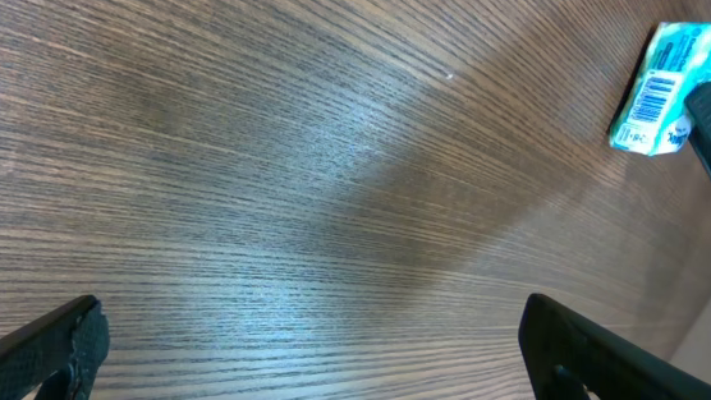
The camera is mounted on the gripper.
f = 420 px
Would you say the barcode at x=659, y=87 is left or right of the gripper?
right
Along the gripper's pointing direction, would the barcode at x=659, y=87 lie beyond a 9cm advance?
yep
